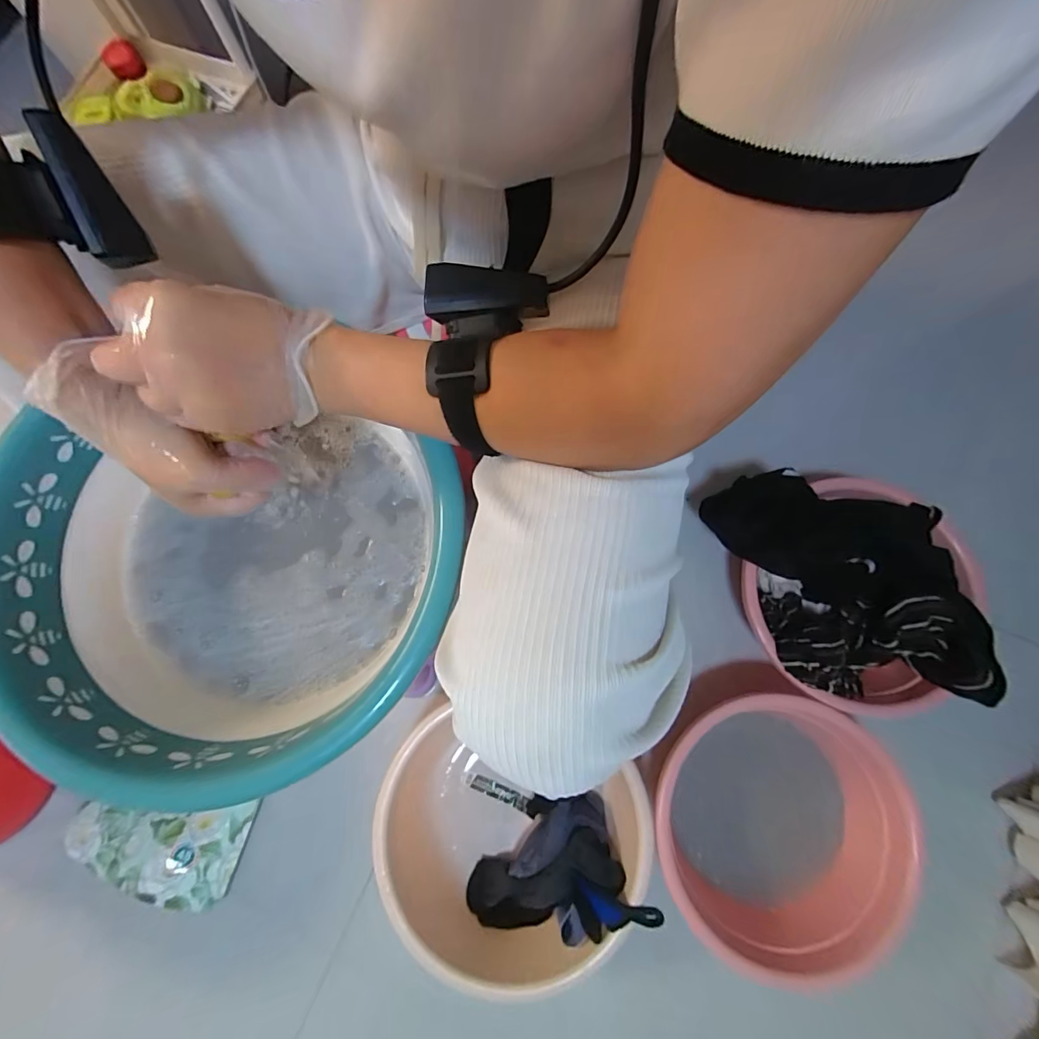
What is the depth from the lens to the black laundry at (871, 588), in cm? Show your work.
Opposite edges: (700, 503), (1002, 699)
Real size parallel to the image plane ≈ 46.7 cm
Size in pixels = sqrt((1002 - 700)^2 + (699 - 503)^2) = 360 px
Focal length ≈ 440 px
Depth = focal length * real size / size in pixels = 440 * 46.7 / 360 = 57.1 cm
